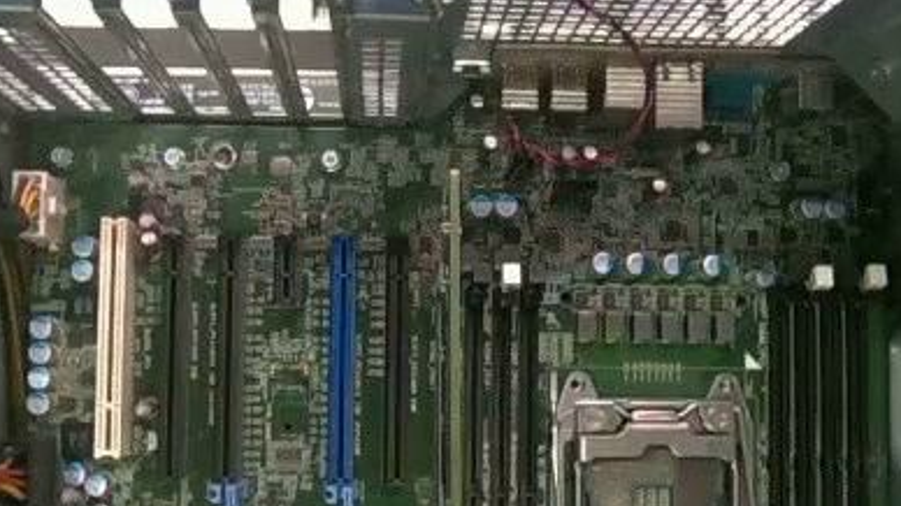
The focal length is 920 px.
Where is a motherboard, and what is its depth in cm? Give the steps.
Location: (665, 344)
Opposite edges: (58, 439), (882, 434)
Apparent size = sqrt((882 - 58)**2 + (439 - 434)**2) = 824 px
Actual size ~ 30.8 cm
Distance = focal length * actual size / apparent size = 920 * 30.8 / 824 = 34.4 cm
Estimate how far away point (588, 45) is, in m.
0.31
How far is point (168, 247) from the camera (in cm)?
33.4
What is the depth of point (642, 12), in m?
0.28
